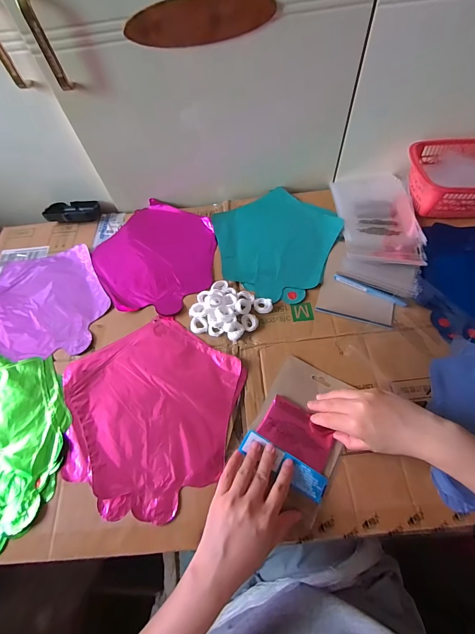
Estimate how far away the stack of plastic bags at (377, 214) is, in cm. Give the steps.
Opposite edges: (343, 236), (425, 236)
Actual span ≈ 15.0 cm
Apparent span = 425 - 343 = 82 px
Focal length ≈ 300 px
Depth = focal length * actual span / apparent span = 300 * 15.0 / 82 = 54.9 cm
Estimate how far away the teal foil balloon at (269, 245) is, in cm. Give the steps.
Opposite edges: (211, 217), (324, 271)
Actual span ≈ 22.8 cm
Apparent span = sqrt((324 - 211)^2 + (271 - 217)^2) = 125 px
Depth = focal length * actual span / apparent span = 300 * 22.8 / 125 = 54.7 cm
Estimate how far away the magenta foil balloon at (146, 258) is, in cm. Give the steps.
Opposite edges: (91, 258), (214, 258)
Actual span ≈ 22.7 cm
Apparent span = 214 - 91 = 123 px
Depth = focal length * actual span / apparent span = 300 * 22.7 / 123 = 55.4 cm
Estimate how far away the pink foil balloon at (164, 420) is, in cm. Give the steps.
Opposite edges: (158, 317), (157, 524)
Actual span ≈ 29.1 cm
Apparent span = sqrt((158 - 157)^2 + (524 - 317)^2) = 207 px
Depth = focal length * actual span / apparent span = 300 * 29.1 / 207 = 42.2 cm
